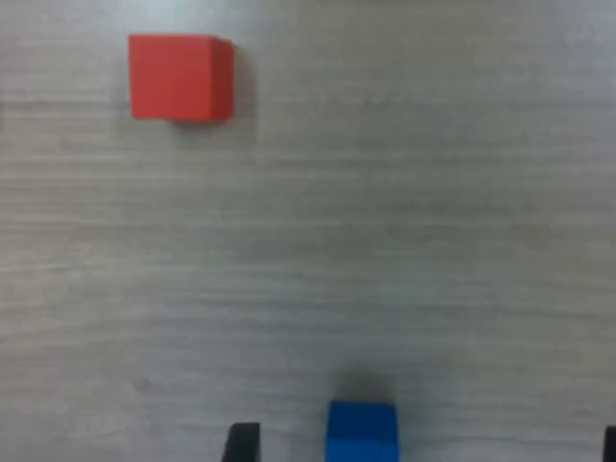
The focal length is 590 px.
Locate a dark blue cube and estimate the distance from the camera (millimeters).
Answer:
(361, 431), 206 millimeters

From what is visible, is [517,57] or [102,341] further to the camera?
[102,341]

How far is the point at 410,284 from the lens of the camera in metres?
0.211

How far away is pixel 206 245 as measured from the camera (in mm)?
216

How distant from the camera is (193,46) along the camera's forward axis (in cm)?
17.3

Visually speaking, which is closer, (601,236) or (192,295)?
(601,236)

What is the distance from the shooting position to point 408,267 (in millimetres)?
210

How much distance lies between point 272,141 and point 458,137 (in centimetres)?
6.3

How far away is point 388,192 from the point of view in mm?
204

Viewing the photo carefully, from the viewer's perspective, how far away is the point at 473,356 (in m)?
0.215

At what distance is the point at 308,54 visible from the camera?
19.6 cm

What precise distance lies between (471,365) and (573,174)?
0.076 m

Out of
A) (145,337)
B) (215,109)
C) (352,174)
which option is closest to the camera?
(215,109)

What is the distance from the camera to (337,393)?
0.738ft

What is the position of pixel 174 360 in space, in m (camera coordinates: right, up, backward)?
(-0.051, -0.050, -0.229)

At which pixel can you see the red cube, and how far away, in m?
[182, 76], 0.175 m

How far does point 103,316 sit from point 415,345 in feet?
0.390

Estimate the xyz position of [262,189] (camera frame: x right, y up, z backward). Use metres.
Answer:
(-0.016, 0.016, -0.208)

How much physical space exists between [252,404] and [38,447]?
9.3 centimetres
